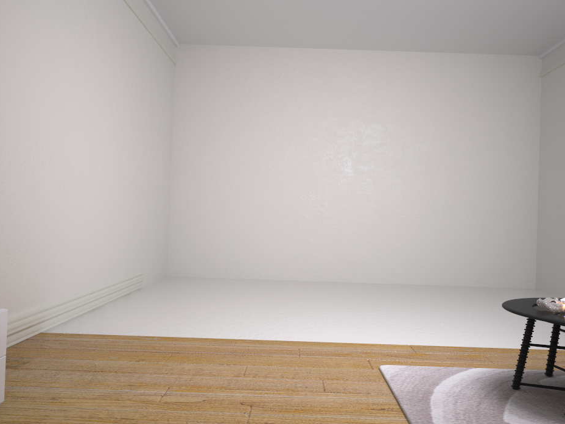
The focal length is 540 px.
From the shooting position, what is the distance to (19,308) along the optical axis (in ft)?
11.5

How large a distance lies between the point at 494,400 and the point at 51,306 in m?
3.00

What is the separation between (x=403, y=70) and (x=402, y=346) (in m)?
4.81

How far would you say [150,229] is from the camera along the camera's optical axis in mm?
6541

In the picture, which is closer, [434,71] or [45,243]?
[45,243]

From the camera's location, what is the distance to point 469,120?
7.38m

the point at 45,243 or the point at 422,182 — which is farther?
the point at 422,182

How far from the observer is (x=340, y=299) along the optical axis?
5.81m

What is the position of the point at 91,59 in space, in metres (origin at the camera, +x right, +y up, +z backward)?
(-1.59, 1.27, -4.53)

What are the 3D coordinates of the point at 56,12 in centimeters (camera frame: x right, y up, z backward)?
(-160, 141, -386)

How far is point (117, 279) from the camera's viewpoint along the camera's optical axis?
17.6ft

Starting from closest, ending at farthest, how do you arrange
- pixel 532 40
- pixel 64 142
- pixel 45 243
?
pixel 45 243
pixel 64 142
pixel 532 40

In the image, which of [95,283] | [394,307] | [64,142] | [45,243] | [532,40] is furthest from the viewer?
[532,40]

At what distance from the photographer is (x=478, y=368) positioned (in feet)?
10.2

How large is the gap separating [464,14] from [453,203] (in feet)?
8.27

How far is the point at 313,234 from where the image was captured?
742 cm

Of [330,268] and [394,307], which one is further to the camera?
[330,268]

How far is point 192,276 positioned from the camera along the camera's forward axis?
24.5ft

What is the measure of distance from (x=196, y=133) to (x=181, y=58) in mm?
1061

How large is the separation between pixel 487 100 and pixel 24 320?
20.8ft

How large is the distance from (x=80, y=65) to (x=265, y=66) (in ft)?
11.6

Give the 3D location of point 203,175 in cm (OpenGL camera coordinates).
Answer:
(-109, 50, -747)

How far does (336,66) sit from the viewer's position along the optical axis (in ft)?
24.4
